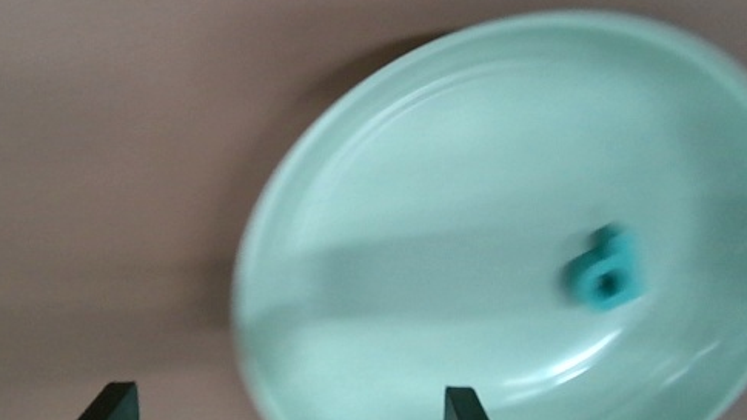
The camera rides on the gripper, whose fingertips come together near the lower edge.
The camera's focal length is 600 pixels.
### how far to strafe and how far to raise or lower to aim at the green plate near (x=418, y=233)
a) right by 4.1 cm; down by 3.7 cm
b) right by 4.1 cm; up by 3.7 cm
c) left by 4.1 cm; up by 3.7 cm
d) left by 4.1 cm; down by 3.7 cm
b)

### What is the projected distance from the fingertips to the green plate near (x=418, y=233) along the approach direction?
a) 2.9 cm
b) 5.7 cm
b)

